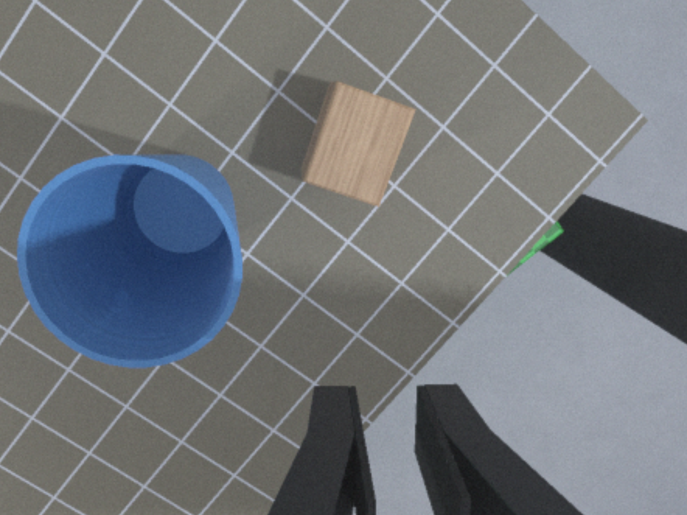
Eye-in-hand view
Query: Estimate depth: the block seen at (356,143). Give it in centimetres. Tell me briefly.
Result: Its depth is about 26.7 centimeters.
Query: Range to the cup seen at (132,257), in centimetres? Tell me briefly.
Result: Roughly 28.2 centimeters.
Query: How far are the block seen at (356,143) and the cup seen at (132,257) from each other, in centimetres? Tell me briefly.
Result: Close to 12.5 centimeters.
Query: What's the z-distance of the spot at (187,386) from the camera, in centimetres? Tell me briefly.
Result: Somewhere near 33.9 centimeters.
